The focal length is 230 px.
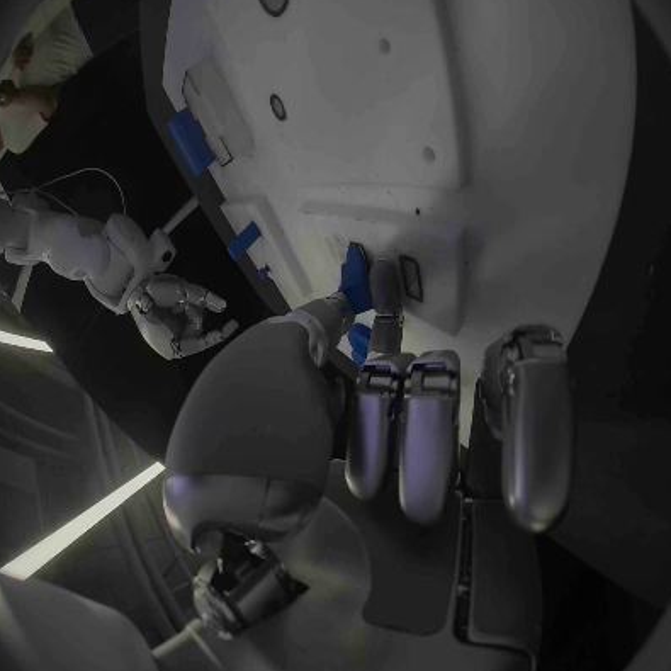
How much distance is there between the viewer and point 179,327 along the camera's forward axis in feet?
1.07

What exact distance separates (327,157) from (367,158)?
0.085 feet

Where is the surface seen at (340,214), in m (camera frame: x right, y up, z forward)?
(0.003, 0.055, 0.125)

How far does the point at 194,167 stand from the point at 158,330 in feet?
0.70

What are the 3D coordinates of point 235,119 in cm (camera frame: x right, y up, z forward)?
(-7.6, 12.8, 13.4)

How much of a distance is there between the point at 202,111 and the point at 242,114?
34 millimetres

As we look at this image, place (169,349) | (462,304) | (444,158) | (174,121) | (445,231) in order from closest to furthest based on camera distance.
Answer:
(444,158)
(445,231)
(462,304)
(174,121)
(169,349)

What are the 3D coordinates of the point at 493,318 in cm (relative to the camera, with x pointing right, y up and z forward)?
(7.5, 0.6, 9.4)

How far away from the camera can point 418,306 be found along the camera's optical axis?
0.400 feet

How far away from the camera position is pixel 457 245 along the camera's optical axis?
80mm

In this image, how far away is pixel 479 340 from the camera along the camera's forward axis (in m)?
0.11

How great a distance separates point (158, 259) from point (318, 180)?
1.140ft

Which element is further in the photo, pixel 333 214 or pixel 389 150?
pixel 333 214

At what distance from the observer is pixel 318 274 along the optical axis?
0.742ft

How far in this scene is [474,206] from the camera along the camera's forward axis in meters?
0.07

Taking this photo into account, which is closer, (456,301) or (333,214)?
(456,301)

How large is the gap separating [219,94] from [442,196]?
0.539 feet

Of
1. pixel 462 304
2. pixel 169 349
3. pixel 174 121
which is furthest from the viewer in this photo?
pixel 169 349

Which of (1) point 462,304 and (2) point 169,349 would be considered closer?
(1) point 462,304

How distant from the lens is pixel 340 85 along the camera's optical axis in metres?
0.07

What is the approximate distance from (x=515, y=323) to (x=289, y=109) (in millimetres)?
135

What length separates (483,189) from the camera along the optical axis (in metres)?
0.06

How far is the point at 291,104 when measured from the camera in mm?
89
